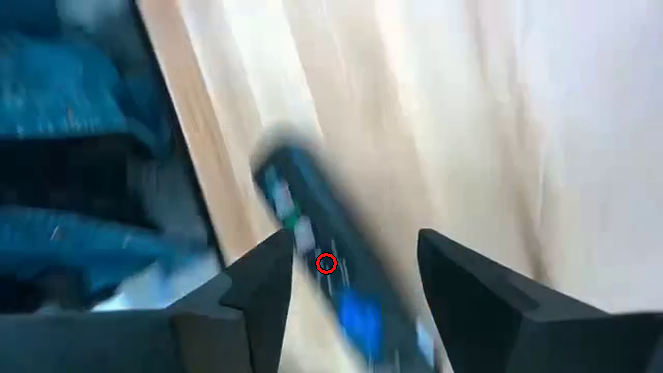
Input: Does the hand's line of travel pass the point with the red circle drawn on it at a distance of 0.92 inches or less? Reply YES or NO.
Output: NO.
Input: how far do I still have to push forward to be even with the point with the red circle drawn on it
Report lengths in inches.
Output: 2.2 inches.
